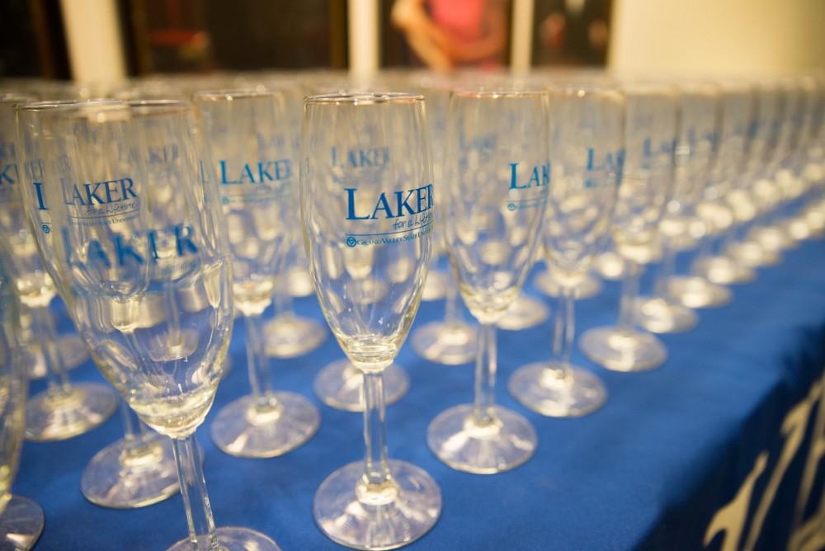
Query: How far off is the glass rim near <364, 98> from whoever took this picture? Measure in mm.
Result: 310 mm
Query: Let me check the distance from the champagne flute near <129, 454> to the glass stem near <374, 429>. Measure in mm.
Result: 137 mm
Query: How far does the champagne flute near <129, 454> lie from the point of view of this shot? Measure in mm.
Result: 400 mm
